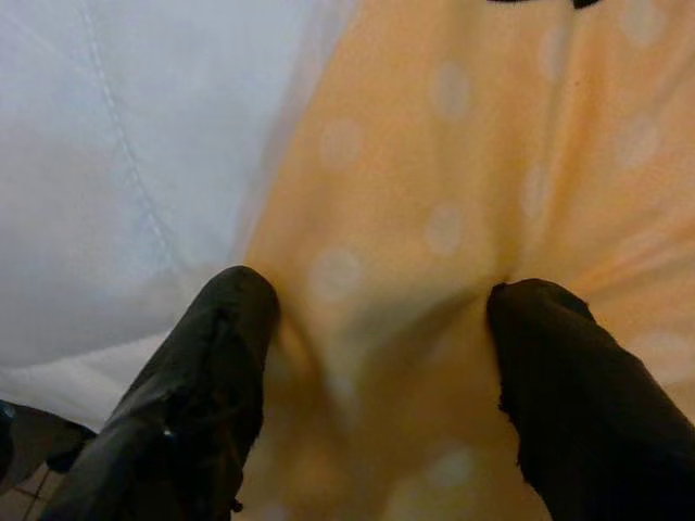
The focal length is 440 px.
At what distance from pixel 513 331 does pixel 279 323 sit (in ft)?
0.16

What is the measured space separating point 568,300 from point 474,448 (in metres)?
0.04

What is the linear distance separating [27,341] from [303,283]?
0.09 meters

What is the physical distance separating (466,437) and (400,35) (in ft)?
0.27

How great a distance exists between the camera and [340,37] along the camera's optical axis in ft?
0.29

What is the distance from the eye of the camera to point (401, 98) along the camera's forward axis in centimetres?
8.7

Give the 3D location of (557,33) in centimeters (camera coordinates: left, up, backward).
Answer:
(-4.3, 4.6, -8.9)

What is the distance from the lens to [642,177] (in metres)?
0.09

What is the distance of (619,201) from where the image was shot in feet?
0.31

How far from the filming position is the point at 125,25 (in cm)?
10.0

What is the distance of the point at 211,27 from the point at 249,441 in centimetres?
8.7

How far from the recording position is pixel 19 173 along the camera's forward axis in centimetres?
10.2

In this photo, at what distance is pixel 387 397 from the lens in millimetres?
95

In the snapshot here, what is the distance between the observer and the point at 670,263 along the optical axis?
98 millimetres

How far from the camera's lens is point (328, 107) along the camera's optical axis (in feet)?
0.30

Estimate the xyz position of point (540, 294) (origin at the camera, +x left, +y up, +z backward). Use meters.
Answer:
(-0.039, -0.007, -0.088)

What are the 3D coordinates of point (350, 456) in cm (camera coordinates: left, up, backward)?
(-0.1, -4.3, -9.6)

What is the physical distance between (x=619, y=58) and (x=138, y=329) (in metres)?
0.13
